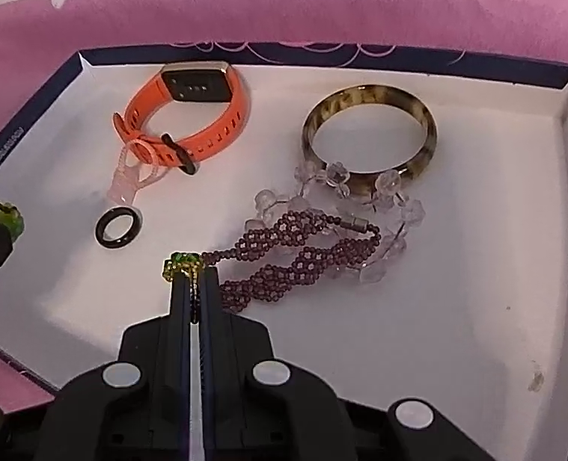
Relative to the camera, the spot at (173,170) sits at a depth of 22 centimetres.
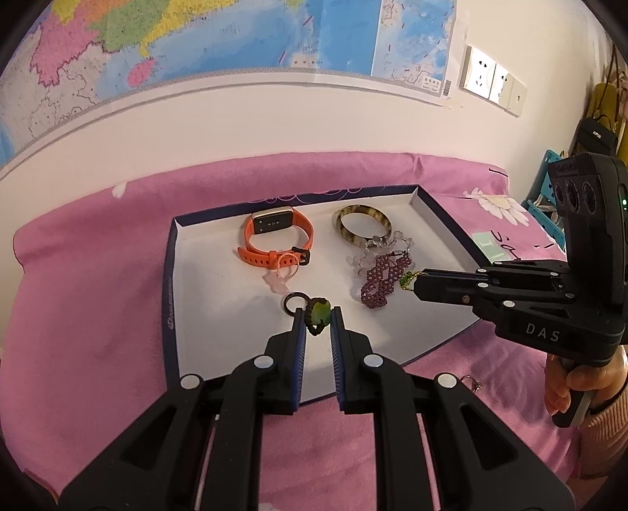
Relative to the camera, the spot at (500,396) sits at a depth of 14 centimetres.
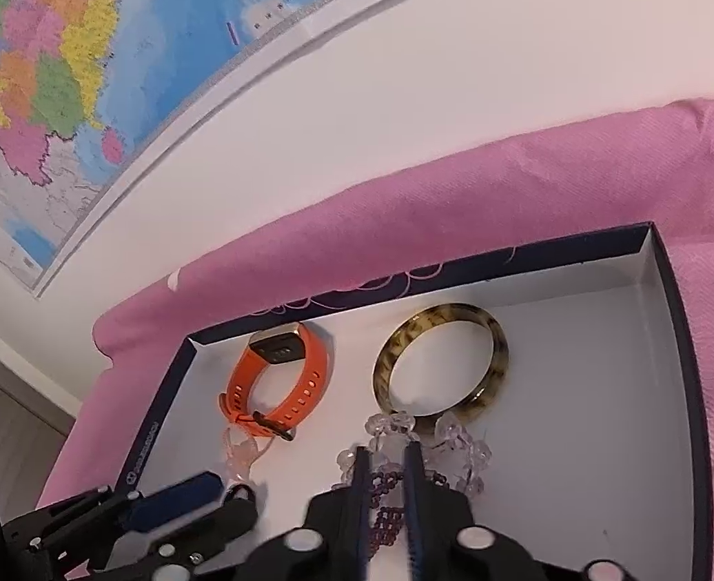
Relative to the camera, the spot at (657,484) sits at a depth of 10 centimetres.
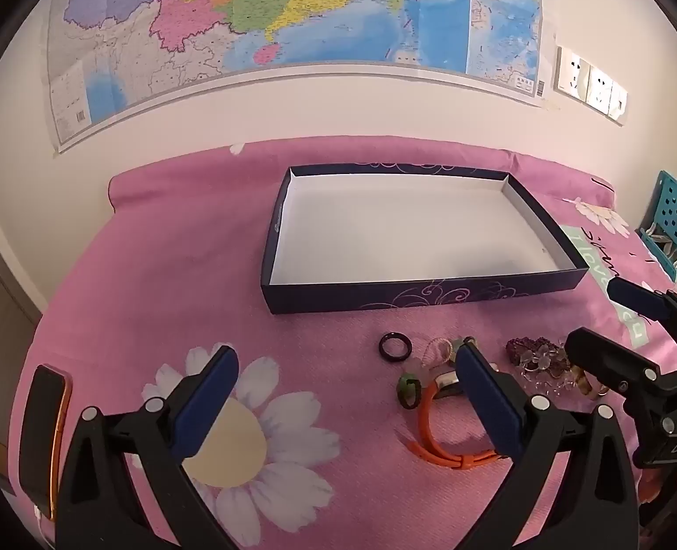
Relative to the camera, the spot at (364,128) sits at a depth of 35 centimetres.
